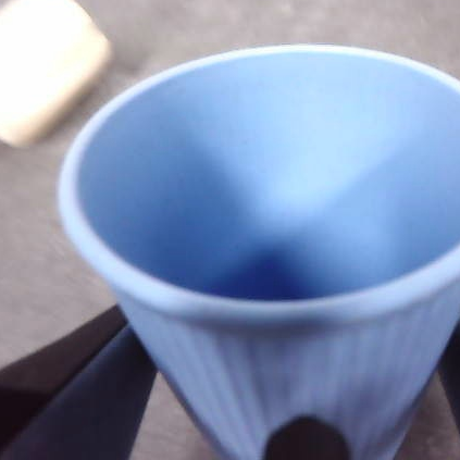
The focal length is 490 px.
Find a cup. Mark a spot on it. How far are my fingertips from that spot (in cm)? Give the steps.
Where the fingertips would meet: at (298, 292), depth ~ 13.4 cm
Cup: at (288, 210), depth ~ 13.4 cm
Ahead = object depth - fingertip depth = 13.4 - 13.4 = 0.0 cm
Right of the fingertips ~ -0.3 cm
Down from the fingertips ~ -2.2 cm
Straight-line distance = sqrt(ahead**2 + right**2 + down**2) = sqrt(0.0**2 + (-0.3)**2 + (-2.2)**2) = 2.2 cm
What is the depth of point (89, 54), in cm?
25.6
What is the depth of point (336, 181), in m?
0.13
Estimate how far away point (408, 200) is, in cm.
11.4
